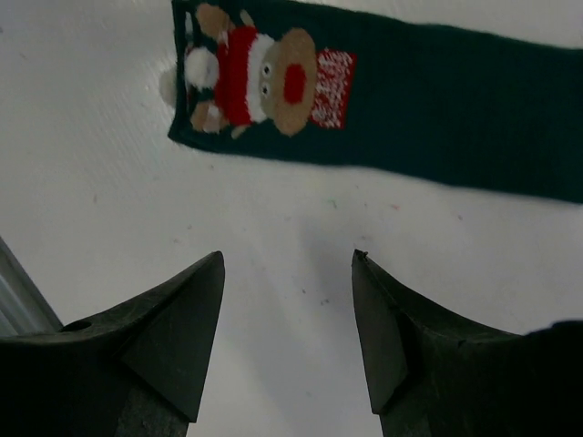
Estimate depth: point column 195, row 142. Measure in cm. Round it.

21 cm or so.

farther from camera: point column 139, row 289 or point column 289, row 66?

Point column 139, row 289 is more distant.

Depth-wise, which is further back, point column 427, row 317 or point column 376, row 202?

Probably point column 376, row 202.

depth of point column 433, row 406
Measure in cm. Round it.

Maybe 6 cm.

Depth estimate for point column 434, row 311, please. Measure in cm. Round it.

Estimated at 9 cm.

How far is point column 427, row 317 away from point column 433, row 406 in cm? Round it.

Around 2 cm, point to point.

